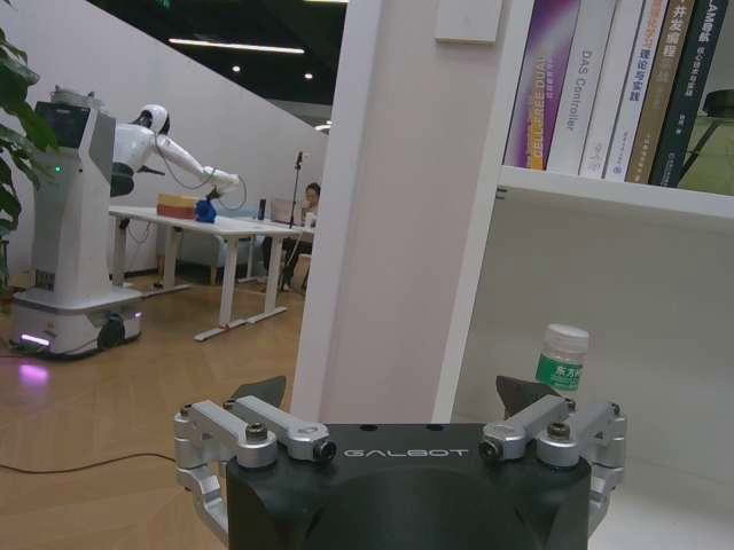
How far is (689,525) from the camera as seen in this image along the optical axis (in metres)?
0.50

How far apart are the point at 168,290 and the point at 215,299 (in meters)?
0.41

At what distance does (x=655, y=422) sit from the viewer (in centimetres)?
61.7

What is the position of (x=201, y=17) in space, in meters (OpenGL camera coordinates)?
(-2.226, 3.502, -5.979)

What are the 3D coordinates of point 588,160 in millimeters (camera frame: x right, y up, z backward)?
(214, 115, -435)

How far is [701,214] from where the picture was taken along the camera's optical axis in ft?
1.23

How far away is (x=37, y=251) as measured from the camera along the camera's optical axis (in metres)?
2.26

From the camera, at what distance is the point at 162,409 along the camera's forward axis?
2.00 m

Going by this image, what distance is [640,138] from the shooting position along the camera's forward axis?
0.42 meters

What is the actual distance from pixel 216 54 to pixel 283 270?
3.48 m

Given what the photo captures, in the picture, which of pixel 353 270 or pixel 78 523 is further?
pixel 78 523

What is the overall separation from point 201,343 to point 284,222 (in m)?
1.87

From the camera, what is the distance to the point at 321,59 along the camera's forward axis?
591.6cm

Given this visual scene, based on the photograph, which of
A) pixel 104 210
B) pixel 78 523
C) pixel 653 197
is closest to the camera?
pixel 653 197

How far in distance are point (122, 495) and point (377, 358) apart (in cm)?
122.3

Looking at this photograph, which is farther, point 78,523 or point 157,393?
point 157,393

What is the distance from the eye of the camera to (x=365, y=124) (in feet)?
2.23

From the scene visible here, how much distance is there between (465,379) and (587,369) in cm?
17.2

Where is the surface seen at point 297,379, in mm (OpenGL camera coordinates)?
(-118, -168, -754)

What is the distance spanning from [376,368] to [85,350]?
2226 millimetres

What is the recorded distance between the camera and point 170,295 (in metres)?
3.87

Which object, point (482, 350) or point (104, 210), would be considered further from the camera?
point (104, 210)

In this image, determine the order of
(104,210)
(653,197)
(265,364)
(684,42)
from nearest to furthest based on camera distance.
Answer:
(653,197), (684,42), (104,210), (265,364)
